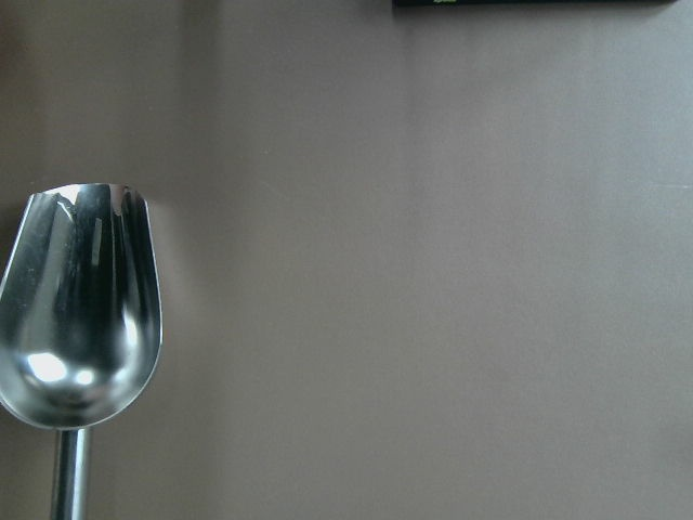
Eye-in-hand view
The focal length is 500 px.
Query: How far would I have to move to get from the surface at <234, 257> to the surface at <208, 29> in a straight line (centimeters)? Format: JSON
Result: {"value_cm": 15}
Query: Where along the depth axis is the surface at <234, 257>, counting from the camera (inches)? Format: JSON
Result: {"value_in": 13}
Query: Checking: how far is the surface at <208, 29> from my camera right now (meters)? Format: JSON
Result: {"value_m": 0.33}
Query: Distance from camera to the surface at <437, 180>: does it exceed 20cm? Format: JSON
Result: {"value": true}
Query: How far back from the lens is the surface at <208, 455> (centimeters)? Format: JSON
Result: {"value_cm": 33}
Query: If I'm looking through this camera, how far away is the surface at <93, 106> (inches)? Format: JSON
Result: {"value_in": 13}
